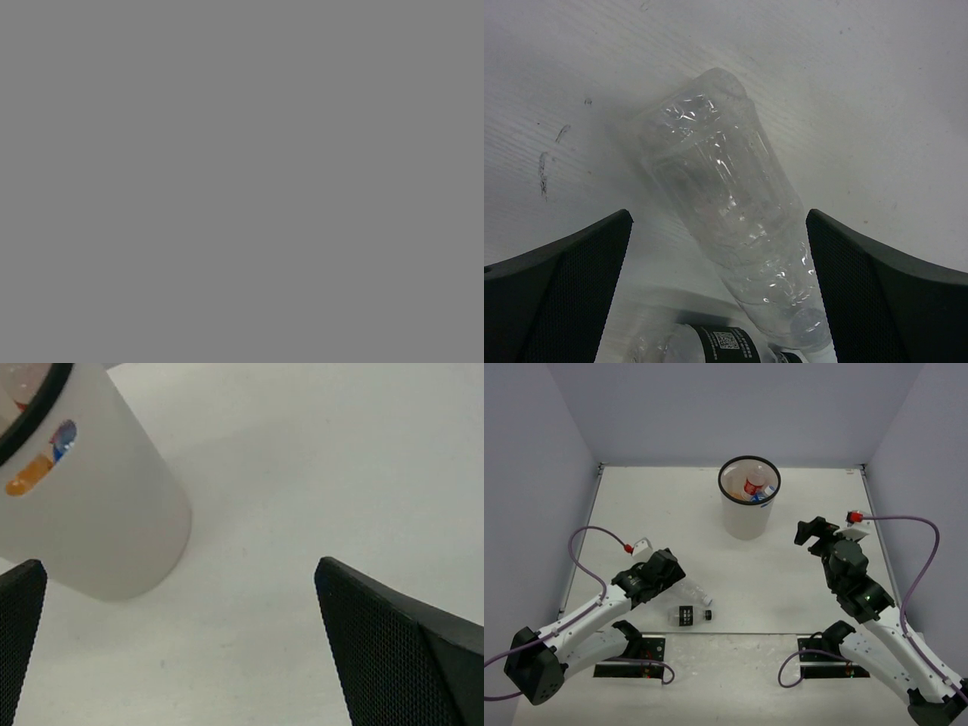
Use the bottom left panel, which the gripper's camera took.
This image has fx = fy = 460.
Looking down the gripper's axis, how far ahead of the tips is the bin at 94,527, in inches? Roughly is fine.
The bin at 94,527: 5 inches.
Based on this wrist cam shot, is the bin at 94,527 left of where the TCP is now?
yep
